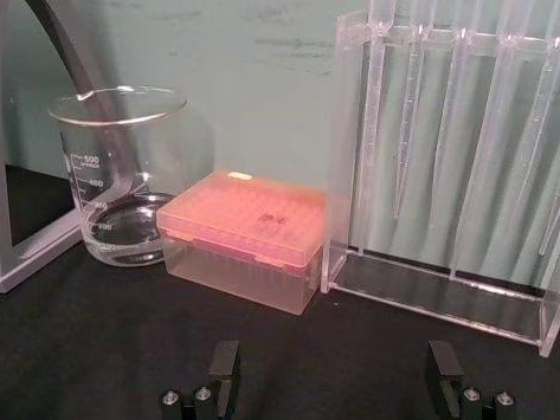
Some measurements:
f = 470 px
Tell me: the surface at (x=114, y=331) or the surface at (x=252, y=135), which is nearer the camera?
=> surface at (x=114, y=331)
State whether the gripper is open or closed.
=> The gripper is open.
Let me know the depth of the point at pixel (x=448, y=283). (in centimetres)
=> 34.7
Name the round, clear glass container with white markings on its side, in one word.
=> Beaker
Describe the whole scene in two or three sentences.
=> Lab items stand on a black surface in front of a pale green wall. A glass beaker is on the left, a plastic box with a pinkish-orange lid is in the middle, and a clear stand holding long, thin, transparent tubes is on the right. Two black gripper fingers show at the bottom, and part of a grey frame is at the left edge.
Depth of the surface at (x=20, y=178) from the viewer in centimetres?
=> 50.5
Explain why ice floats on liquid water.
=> Ice floats because it is less dense than liquid water.
